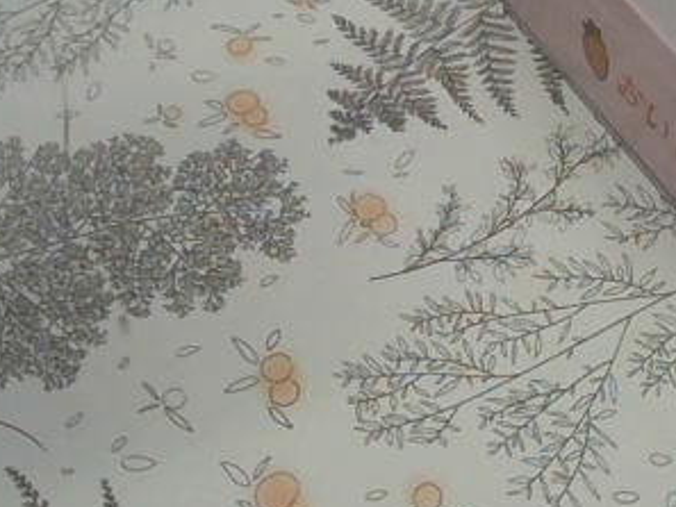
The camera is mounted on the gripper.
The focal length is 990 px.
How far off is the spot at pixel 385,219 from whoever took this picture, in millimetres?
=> 321 millimetres
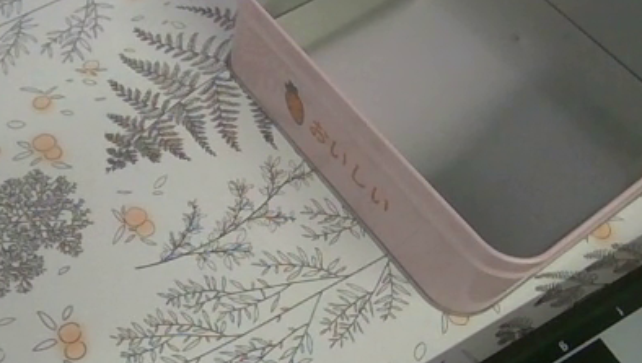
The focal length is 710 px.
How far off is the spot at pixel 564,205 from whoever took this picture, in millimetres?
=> 366 millimetres
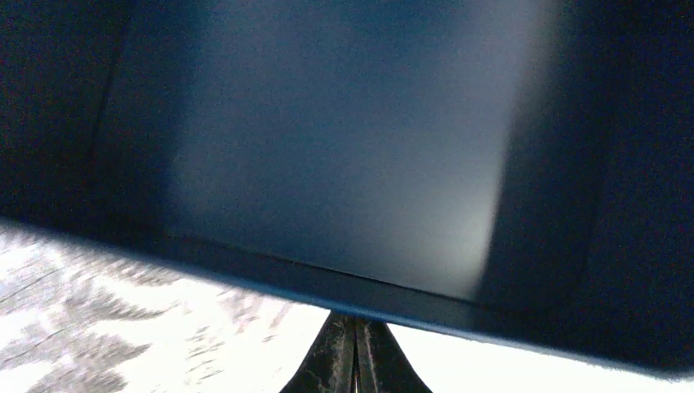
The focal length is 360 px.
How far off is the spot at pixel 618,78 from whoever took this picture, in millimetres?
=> 137 millimetres
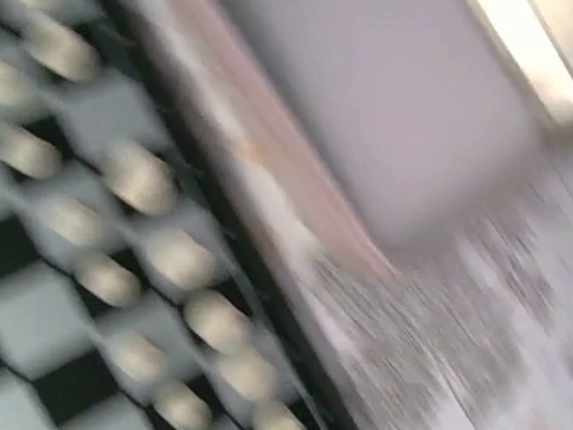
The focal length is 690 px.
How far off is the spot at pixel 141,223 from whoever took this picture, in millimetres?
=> 313 millimetres
